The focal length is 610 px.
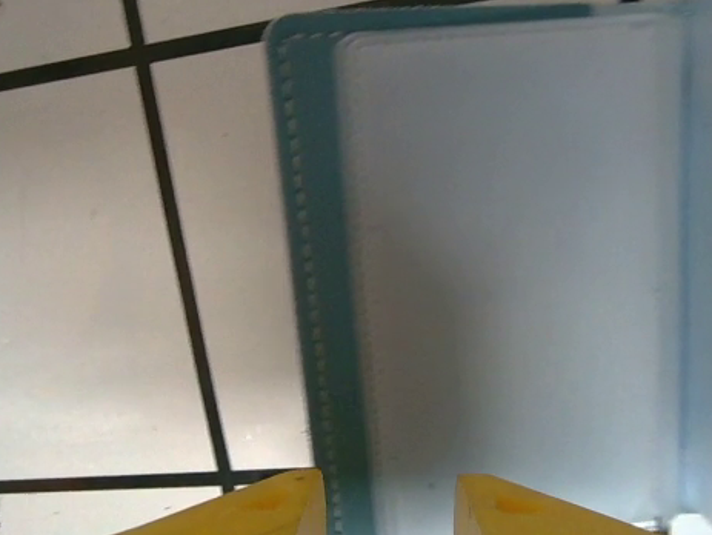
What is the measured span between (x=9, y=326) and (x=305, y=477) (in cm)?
10.5

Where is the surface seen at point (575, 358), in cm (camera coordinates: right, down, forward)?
(4.1, 1.7, 11.0)

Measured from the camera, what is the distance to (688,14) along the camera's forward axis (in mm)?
107

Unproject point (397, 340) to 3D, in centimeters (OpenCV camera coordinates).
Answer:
(0.8, 1.3, 11.0)

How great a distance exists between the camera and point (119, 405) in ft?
0.499

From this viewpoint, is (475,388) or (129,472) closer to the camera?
(475,388)

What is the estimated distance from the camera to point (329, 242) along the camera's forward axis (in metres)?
0.107

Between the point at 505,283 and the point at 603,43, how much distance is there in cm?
4.4

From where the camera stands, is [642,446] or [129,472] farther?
[129,472]

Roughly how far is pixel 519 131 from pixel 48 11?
10.6cm

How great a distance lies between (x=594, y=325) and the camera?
110 mm

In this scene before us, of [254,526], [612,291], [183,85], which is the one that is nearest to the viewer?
[254,526]

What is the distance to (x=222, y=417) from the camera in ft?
0.481

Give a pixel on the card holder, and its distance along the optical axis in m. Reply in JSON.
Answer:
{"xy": [506, 262], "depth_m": 0.107}

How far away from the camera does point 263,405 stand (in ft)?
0.472

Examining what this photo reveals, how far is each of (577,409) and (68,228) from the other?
11.9cm

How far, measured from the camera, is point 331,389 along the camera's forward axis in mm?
112

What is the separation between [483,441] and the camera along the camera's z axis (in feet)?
0.368
